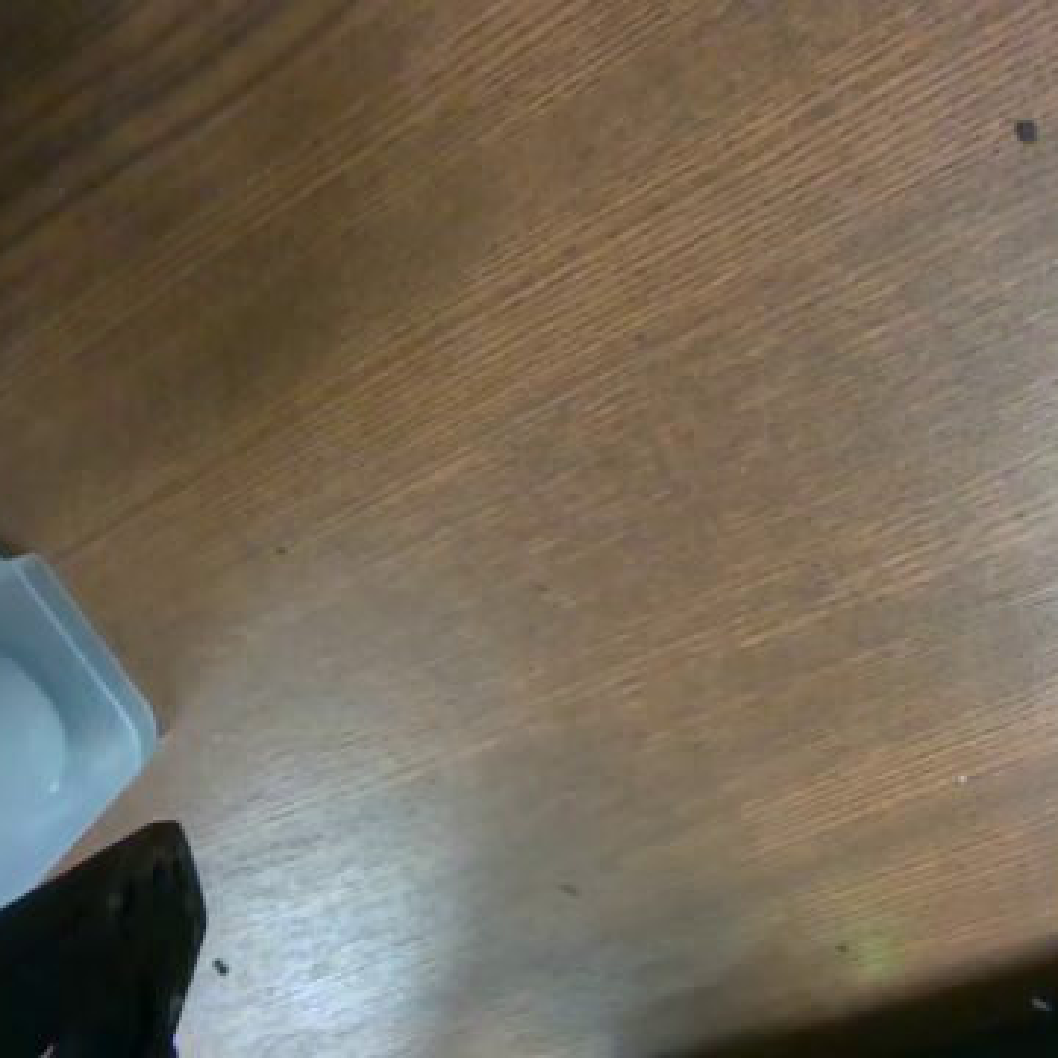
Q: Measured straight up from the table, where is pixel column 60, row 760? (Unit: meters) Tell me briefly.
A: Its height is 0.026 meters.
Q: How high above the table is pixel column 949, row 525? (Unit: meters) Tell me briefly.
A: It's 0.000 meters up.
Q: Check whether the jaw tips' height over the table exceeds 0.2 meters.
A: Nope
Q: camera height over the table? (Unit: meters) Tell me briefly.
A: The camera is at 0.231 meters.
